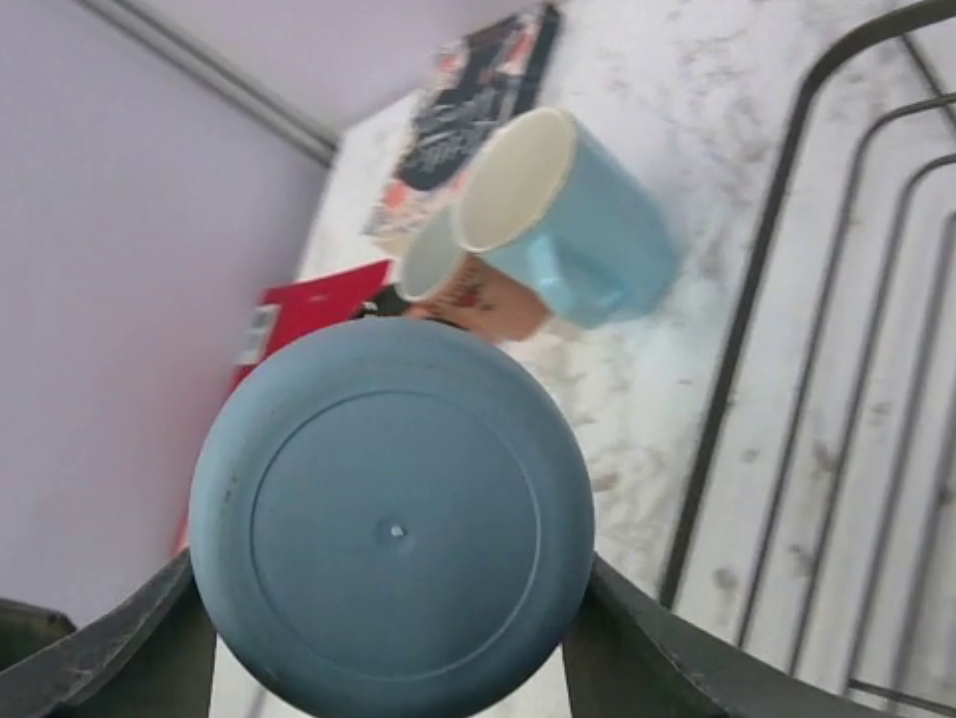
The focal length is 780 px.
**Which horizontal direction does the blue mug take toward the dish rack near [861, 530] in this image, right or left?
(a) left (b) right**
b

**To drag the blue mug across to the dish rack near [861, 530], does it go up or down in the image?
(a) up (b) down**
b

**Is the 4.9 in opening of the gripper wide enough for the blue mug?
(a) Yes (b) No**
a

